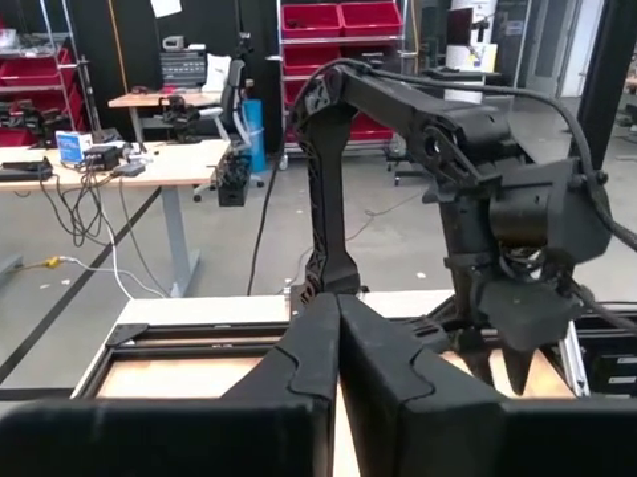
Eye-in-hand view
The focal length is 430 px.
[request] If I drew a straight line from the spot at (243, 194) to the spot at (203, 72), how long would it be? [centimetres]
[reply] 290.4 cm or so.
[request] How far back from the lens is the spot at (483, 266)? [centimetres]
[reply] Roughly 38.8 cm from the viewpoint.
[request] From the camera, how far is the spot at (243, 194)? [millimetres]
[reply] Approximately 2141 mm.
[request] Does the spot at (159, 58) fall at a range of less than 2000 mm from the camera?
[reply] Nope.
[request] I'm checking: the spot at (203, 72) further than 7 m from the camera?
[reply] Nope.
